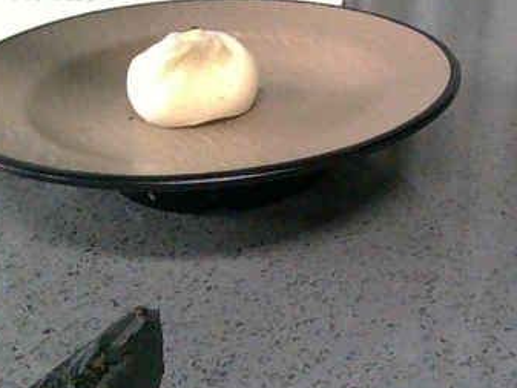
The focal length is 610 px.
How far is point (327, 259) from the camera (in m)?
0.234
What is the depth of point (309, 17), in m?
0.360
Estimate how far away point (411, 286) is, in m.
0.220
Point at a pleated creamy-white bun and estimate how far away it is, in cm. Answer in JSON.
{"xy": [195, 78], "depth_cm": 26.7}
